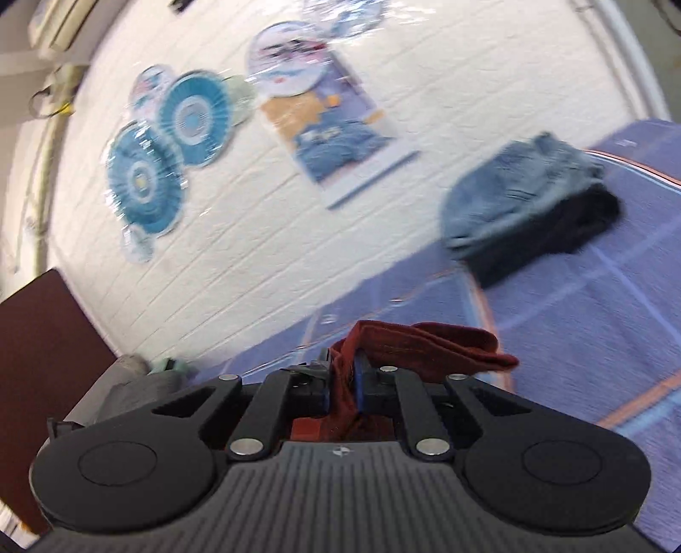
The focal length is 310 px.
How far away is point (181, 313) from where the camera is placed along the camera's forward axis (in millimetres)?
823

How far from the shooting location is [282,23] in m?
0.42

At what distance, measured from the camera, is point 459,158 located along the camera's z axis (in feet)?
1.64

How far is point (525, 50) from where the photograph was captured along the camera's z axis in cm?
36.4

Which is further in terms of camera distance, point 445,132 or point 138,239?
point 138,239

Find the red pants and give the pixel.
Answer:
[422, 340]

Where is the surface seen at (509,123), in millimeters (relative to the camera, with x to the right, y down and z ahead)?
(299, -284, 443)

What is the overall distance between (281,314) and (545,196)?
0.63m

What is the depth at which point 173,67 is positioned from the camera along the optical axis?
18.76 inches

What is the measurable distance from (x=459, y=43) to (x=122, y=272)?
104.6cm

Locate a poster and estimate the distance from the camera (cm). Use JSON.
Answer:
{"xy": [336, 128], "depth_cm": 51.2}

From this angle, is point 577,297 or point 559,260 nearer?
point 577,297

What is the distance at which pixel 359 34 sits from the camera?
16.35 inches

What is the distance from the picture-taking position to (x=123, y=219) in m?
0.69

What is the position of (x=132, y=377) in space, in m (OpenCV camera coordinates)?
(-0.785, 0.356, 0.933)

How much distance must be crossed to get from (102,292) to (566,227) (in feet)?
4.08

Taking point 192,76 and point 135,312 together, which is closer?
point 192,76

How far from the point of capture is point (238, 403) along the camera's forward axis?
0.259ft

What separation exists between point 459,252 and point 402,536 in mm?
367
